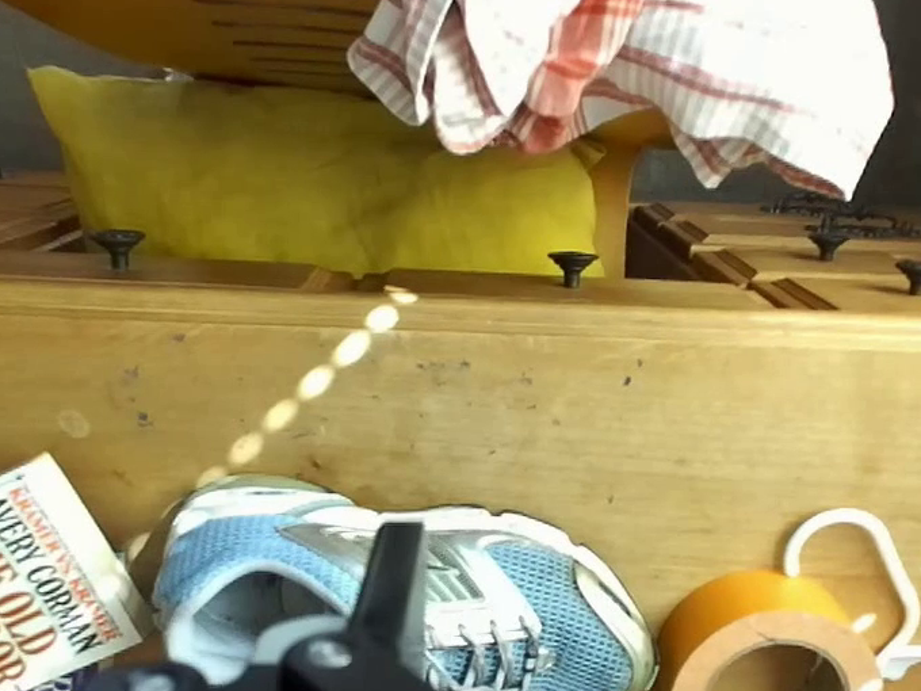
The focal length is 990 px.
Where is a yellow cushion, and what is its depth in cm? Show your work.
Pixel: (260, 175)
Opposite edges: (65, 156), (594, 206)
Size in the image = sqrt((594 - 65)^2 + (206 - 156)^2) = 531 px
Actual size ≈ 39.0 cm
Depth = focal length * actual size / size in the image = 990 * 39.0 / 531 = 72.7 cm
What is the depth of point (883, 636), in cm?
58.8
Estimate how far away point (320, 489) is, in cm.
53.3
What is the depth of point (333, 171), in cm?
72.9
